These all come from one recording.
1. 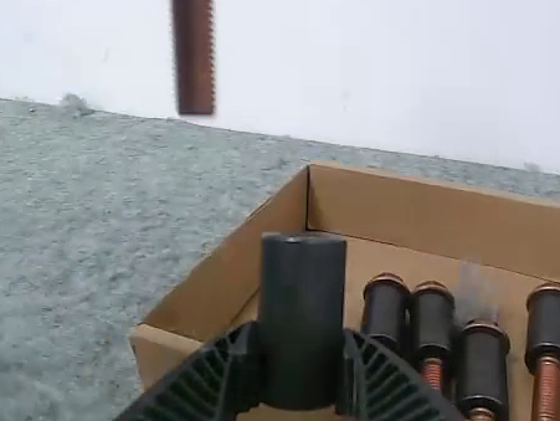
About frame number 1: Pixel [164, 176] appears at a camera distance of 39.9 cm.
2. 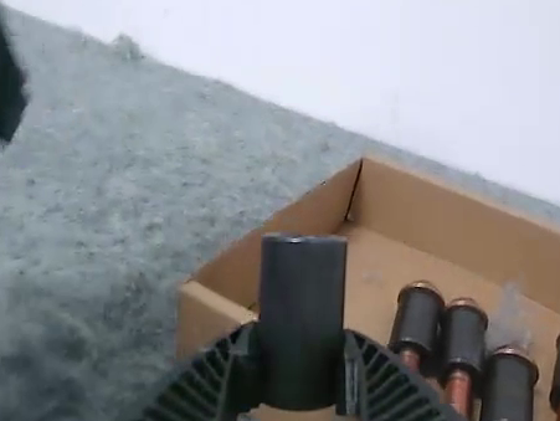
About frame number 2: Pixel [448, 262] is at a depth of 28.7 cm.
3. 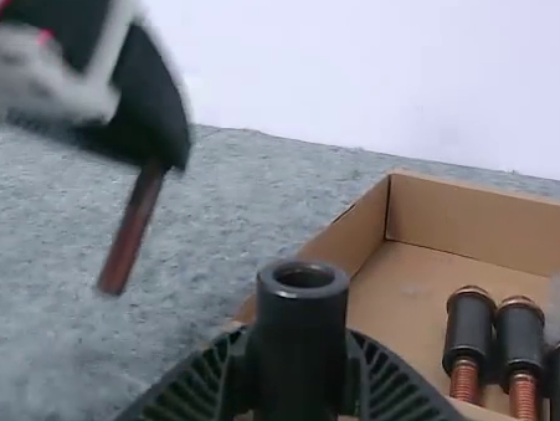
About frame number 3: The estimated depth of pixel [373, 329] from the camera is 23.6 cm.
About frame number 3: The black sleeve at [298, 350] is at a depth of 10.5 cm.
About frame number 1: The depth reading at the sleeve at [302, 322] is 11.5 cm.
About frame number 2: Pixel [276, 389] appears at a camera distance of 11.5 cm.
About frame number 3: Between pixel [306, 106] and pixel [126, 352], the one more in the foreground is pixel [126, 352].
